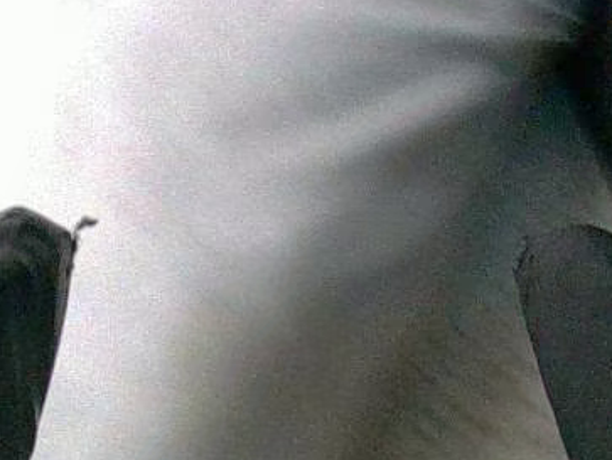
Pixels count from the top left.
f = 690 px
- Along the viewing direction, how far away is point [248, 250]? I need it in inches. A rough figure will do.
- 9 inches.
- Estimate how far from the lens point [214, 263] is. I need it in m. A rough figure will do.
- 0.22 metres.
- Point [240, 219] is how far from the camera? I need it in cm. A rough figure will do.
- 24 centimetres.
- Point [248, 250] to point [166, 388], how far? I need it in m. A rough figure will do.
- 0.06 metres.
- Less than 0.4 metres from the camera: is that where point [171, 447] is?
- Yep.
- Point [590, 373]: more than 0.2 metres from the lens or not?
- Nope.
